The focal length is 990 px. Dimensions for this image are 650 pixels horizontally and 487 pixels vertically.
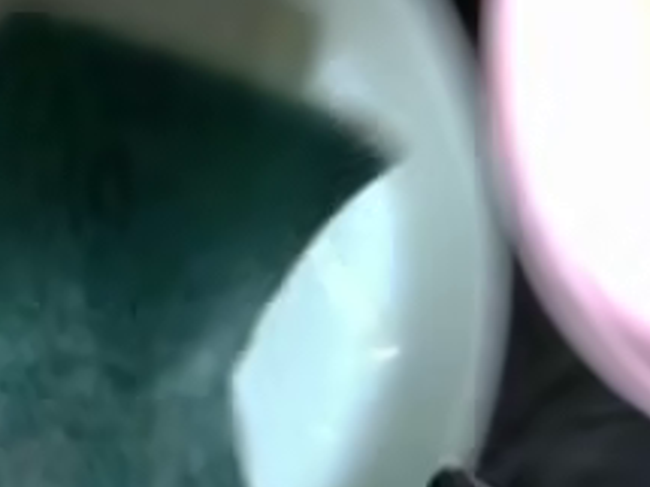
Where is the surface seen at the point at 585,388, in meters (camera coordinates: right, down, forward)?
(0.054, 0.031, 0.228)

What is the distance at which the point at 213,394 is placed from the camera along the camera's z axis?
146mm

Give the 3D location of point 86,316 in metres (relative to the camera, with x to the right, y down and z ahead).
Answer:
(-0.033, 0.010, 0.133)

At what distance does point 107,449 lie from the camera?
0.14 metres

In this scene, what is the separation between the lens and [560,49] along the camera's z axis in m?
0.19

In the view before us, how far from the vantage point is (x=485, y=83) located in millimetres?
182

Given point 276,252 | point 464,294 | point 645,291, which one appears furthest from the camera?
point 645,291

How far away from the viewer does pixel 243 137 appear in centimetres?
13.6

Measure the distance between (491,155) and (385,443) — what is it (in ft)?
0.19

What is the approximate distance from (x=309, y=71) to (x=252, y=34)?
0.040 ft

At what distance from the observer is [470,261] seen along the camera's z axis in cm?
18.7

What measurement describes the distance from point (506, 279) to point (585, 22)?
5.2 cm

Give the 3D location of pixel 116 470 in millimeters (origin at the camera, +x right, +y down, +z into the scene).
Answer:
(-31, 33, 143)

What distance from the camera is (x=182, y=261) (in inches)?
5.32

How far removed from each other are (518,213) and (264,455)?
0.07 m

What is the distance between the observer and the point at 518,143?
187mm

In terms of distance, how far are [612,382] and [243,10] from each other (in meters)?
0.12

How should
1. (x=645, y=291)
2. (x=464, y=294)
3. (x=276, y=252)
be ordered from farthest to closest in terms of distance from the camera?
1. (x=645, y=291)
2. (x=464, y=294)
3. (x=276, y=252)

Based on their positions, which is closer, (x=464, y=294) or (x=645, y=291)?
(x=464, y=294)

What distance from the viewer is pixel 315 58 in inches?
6.78

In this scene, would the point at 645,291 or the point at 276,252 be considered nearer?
the point at 276,252

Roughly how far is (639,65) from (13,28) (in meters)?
0.13
